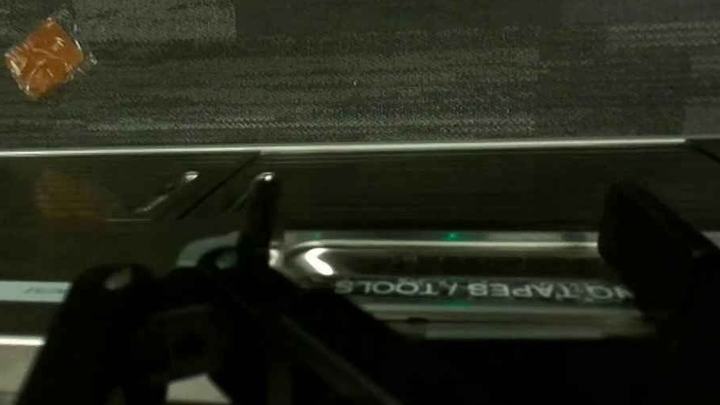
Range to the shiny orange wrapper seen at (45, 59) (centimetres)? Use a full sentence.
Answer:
The shiny orange wrapper seen at (45, 59) lies at roughly 112 cm from the camera.
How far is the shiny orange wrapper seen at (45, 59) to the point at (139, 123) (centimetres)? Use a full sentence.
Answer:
Taking depth into account, the shiny orange wrapper seen at (45, 59) and the point at (139, 123) are 22 cm apart.
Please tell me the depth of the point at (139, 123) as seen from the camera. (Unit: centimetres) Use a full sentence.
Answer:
The range from the camera to the point at (139, 123) is 114 cm.
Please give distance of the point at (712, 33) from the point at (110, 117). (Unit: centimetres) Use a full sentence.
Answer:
A straight line from the point at (712, 33) to the point at (110, 117) would be 111 cm long.
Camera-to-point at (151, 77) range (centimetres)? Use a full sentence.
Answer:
The point at (151, 77) appears at a camera distance of 111 cm.
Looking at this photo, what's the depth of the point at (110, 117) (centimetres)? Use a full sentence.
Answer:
From the lens, the point at (110, 117) is about 115 cm away.
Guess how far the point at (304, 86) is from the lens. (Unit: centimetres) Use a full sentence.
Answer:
The distance from the camera to the point at (304, 86) is 109 cm.
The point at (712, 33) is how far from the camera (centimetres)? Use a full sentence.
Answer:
In camera coordinates, the point at (712, 33) has a depth of 101 cm.
